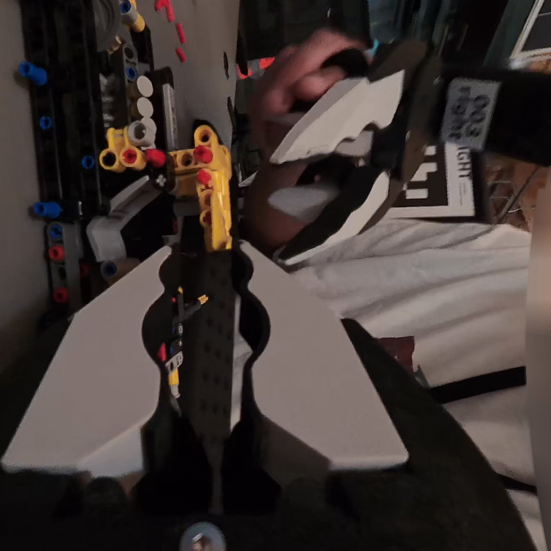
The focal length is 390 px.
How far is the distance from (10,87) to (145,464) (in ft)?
0.44

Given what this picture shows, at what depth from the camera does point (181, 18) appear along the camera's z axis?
333 mm

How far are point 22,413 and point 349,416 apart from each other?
0.198 feet

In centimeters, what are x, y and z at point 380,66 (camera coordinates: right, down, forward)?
(4.7, -10.0, 19.7)

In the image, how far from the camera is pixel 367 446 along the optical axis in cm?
7.0

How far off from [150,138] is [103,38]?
0.05 meters

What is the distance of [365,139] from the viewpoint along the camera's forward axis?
0.26 metres

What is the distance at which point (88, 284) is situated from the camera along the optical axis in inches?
5.88

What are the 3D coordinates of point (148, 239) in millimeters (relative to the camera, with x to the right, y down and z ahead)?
(-58, -16, 163)

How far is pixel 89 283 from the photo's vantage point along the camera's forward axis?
150 millimetres

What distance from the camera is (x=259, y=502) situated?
0.31 meters

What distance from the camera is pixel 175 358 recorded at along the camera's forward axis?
8.22 inches

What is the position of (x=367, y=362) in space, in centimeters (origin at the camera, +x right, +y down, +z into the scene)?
(1.8, 1.9, 8.7)

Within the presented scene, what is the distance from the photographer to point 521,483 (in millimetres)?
365

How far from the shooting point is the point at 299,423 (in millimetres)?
71
